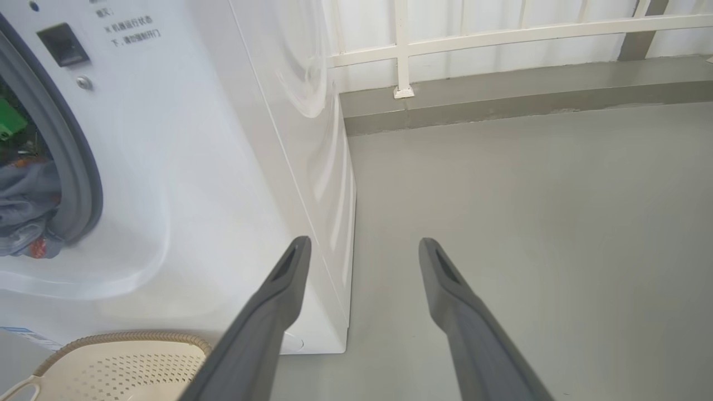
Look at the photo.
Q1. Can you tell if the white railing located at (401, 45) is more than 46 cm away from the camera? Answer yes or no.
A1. Yes

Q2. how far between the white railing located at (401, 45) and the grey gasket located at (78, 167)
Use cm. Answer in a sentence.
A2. The direct distance between the white railing located at (401, 45) and the grey gasket located at (78, 167) works out to 84.1 cm.

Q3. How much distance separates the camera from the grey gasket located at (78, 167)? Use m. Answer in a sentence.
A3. The estimated depth of the grey gasket located at (78, 167) from the camera is 0.203 m.

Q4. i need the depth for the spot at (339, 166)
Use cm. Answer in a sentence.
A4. From where the picture was taken, the spot at (339, 166) is about 49.8 cm away.

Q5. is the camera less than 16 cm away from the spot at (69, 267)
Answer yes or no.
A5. No

